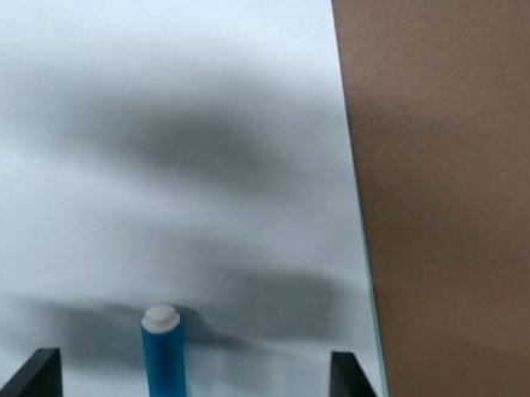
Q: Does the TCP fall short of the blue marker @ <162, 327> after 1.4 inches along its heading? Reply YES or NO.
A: NO
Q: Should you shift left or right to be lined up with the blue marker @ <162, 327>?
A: Going by the photo, left.
